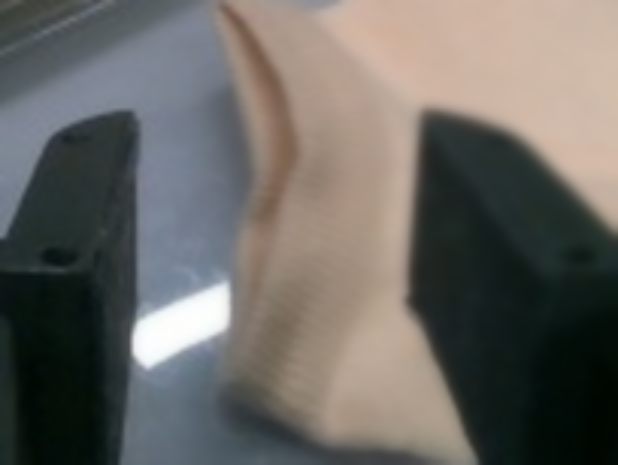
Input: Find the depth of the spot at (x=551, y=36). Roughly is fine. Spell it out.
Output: Seventeen centimetres
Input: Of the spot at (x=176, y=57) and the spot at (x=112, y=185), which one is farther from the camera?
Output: The spot at (x=176, y=57)
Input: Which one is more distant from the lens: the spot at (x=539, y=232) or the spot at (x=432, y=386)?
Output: The spot at (x=432, y=386)
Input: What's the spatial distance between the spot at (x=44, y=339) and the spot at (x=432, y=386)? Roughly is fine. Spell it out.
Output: Seven centimetres
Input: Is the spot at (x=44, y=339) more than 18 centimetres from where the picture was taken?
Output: No
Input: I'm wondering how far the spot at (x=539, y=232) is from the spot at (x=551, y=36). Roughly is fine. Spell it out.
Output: Ten centimetres
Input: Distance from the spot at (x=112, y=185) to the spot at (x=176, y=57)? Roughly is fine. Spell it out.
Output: Nine centimetres
